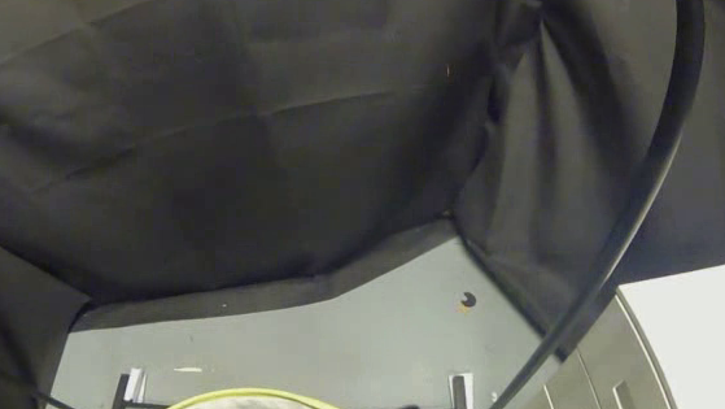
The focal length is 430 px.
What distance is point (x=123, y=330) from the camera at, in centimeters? 99.3 cm
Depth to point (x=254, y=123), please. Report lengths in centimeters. 80.2 cm
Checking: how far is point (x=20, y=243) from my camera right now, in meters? 0.725 m
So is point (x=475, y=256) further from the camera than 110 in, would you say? no
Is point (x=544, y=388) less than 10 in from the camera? no
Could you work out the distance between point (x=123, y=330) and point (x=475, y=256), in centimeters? 105.4 cm
